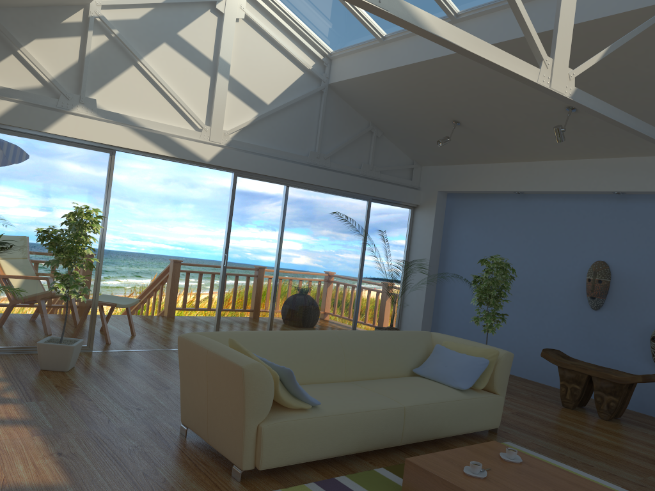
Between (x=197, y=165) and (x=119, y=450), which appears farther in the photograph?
(x=197, y=165)

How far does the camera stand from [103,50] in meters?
5.37

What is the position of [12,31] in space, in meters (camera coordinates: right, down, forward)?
(-2.73, -1.85, 4.91)

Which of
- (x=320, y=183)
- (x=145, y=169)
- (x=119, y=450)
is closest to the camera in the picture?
(x=119, y=450)

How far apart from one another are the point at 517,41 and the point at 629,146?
1727mm

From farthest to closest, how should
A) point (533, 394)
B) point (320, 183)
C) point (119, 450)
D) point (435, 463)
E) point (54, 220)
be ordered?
point (320, 183), point (533, 394), point (54, 220), point (119, 450), point (435, 463)

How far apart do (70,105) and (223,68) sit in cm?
164

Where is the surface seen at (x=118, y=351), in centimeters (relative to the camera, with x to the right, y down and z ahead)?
(-208, 105, 564)

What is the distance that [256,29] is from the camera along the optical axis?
635cm

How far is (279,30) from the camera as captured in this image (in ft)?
21.4

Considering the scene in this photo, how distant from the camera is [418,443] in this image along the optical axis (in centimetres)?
398

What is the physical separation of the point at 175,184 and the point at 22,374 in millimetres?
8372

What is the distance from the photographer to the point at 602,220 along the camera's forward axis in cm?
615

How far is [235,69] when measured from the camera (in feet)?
20.4

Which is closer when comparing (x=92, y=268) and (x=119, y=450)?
(x=119, y=450)

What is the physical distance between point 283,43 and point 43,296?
12.2ft

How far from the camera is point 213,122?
605 centimetres

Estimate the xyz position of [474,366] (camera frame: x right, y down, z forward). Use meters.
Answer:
(1.11, 0.91, 4.27)

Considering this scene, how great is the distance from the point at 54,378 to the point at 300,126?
3849 mm

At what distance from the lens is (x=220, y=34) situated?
6.09 m

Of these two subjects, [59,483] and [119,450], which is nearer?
[59,483]

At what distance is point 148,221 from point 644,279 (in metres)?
9.66

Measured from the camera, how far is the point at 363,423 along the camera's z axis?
3435mm
